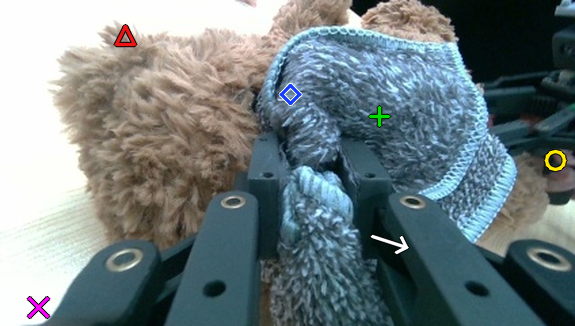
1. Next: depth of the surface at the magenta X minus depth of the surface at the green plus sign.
around 2.4 cm
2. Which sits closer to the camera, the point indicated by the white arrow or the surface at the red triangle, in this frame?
the point indicated by the white arrow
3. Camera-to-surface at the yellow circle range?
around 22.2 cm
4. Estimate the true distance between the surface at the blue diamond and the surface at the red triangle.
around 6.7 cm
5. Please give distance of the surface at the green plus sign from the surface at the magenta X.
around 16.0 cm
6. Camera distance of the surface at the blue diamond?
around 9.8 cm
